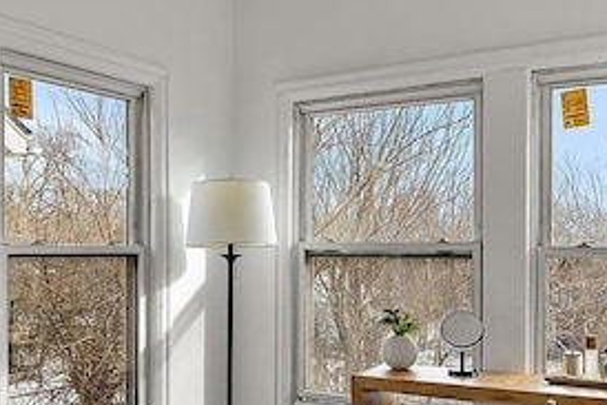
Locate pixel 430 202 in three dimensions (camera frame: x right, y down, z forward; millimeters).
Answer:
(591, 5, 3574)

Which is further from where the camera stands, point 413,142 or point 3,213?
point 413,142

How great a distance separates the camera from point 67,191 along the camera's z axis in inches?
128

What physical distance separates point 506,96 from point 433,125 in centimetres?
39

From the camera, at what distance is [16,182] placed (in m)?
3.03

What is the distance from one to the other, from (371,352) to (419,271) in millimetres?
474

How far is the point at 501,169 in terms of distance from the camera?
3329mm

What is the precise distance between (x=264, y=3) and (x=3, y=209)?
5.80ft

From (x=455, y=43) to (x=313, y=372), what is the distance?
5.67 ft

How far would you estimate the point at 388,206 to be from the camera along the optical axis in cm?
369

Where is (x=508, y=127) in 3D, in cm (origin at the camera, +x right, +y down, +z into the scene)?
(88, -32, 331)

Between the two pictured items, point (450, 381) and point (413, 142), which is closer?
point (450, 381)

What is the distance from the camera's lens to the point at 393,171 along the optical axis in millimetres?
3694

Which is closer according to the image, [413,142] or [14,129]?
[14,129]

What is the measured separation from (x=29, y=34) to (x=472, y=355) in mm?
2236

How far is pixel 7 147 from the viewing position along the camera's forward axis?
9.88 feet

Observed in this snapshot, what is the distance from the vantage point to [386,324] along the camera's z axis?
3.33 meters

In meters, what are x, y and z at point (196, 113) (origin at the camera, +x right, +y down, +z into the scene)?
(-0.52, -0.43, 3.83)

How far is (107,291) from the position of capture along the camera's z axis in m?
3.38

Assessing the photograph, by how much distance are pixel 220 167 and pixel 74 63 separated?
3.28 ft

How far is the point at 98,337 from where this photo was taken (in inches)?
132
